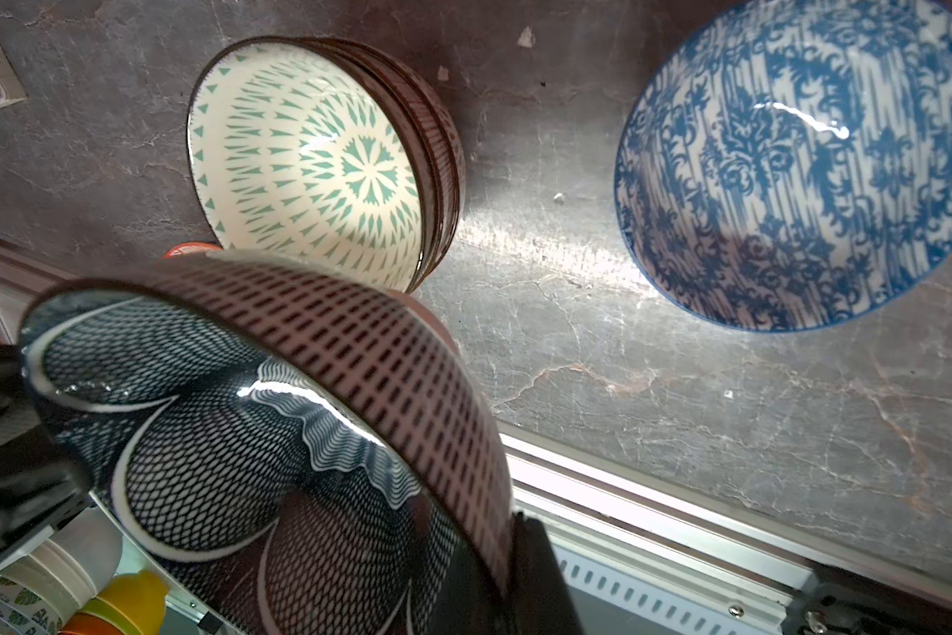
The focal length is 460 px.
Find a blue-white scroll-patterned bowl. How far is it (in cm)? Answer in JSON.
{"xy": [811, 147], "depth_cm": 19.6}
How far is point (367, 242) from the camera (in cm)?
24.3
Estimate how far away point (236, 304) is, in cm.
6.9
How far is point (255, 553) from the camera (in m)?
0.133
